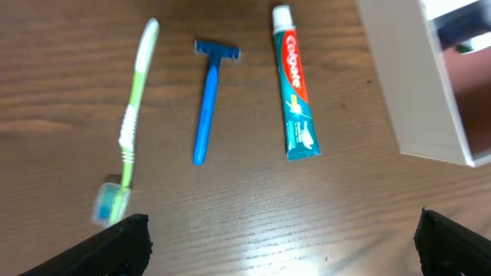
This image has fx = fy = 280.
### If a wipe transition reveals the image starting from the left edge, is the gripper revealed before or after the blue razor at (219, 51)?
After

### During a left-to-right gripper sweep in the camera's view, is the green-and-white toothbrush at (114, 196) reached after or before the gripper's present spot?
Before

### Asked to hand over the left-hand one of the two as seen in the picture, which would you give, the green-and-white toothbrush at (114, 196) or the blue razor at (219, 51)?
The green-and-white toothbrush

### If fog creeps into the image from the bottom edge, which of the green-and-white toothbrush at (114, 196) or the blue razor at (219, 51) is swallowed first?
The green-and-white toothbrush

